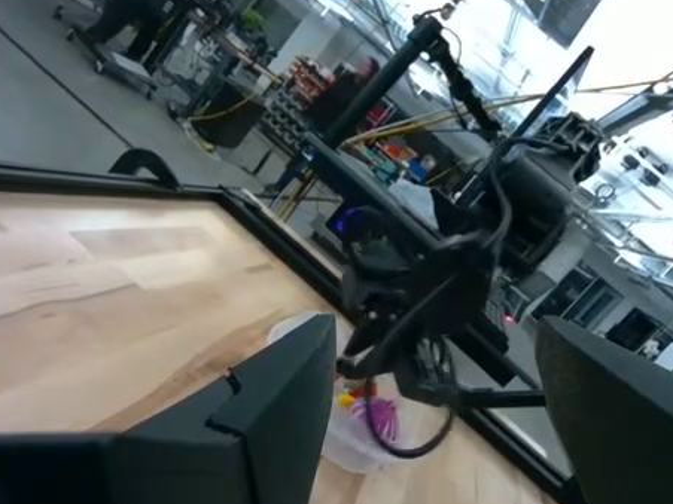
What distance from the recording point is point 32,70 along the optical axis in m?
3.278

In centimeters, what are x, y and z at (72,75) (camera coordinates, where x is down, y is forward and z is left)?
(-123.1, 356.2, 181.7)

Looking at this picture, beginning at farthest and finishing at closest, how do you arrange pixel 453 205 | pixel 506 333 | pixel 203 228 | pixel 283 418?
pixel 453 205 > pixel 506 333 > pixel 203 228 > pixel 283 418

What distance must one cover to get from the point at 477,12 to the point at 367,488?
5248 mm

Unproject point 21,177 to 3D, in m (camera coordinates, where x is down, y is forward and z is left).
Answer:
(-0.069, 0.478, 0.287)

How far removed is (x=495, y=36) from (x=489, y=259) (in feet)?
16.942

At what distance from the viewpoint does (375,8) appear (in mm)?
4896

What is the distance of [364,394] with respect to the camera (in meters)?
0.501

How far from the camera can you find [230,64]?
4.234 meters

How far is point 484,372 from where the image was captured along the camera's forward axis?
3.405 feet

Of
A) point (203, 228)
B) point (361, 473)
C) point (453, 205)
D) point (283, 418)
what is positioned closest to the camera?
point (283, 418)

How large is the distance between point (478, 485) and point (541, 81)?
4.929 meters

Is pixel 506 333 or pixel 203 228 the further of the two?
pixel 506 333

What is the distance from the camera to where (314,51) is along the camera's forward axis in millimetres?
4948

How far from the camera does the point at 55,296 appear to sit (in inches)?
15.45

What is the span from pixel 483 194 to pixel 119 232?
37.5cm

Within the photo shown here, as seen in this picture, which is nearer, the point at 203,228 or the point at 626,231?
the point at 203,228

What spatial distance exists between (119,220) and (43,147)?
2379 millimetres

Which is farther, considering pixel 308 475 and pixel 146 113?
pixel 146 113

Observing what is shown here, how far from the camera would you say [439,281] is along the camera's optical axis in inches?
14.02

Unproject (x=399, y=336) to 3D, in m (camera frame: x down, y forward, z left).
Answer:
(0.069, 0.390, -0.052)

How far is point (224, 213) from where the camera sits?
790 millimetres

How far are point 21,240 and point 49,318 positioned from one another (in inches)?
3.66
